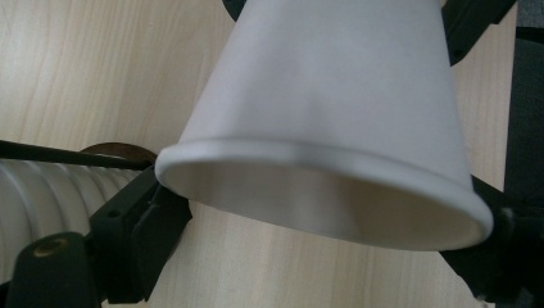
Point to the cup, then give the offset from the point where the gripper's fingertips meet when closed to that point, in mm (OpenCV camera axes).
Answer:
(334, 109), offset (1, -15, -65)

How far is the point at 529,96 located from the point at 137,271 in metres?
0.393

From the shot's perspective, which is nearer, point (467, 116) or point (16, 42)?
point (467, 116)

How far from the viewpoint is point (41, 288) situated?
0.043 m

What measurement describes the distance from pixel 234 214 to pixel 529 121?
322 mm

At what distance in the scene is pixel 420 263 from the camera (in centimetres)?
19.5

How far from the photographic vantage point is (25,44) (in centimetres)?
23.6

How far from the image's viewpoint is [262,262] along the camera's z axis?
203mm

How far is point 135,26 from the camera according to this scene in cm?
23.2

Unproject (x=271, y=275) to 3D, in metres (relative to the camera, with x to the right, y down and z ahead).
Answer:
(-0.001, 0.088, 0.202)

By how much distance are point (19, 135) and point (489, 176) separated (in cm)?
36.6

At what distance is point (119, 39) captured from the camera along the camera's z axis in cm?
23.1

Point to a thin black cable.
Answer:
[63, 155]

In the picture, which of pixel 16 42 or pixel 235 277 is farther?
pixel 16 42

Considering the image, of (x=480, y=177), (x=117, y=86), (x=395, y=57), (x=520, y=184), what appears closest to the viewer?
(x=395, y=57)

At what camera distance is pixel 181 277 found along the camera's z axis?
20.6 cm

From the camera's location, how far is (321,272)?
0.200 m

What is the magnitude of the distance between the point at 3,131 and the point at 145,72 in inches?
5.08

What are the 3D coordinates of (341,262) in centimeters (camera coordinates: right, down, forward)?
(5.0, 7.8, 20.0)
